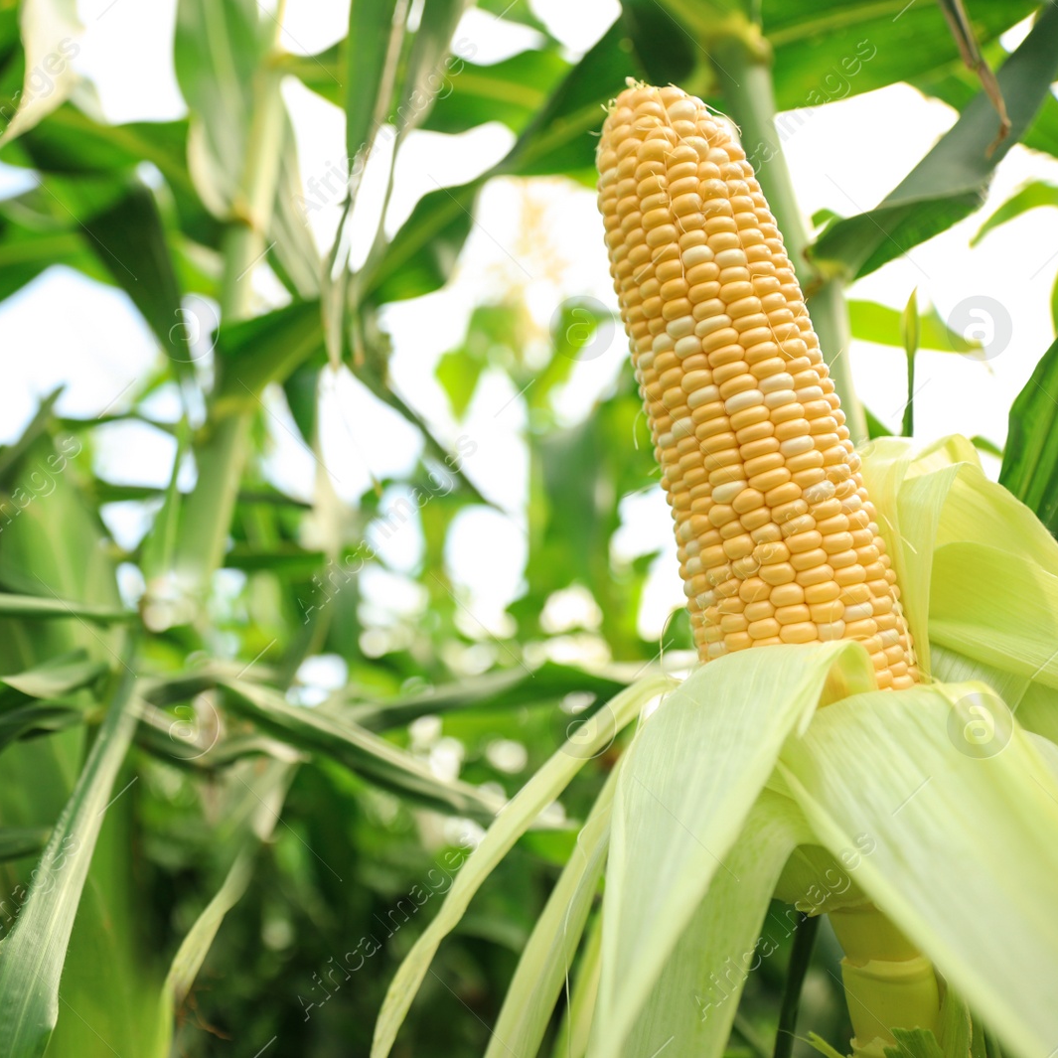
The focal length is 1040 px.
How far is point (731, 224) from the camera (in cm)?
24.4
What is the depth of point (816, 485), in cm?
23.4
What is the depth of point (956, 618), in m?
0.24
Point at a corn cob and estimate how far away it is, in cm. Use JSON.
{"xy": [741, 395], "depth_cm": 23.6}
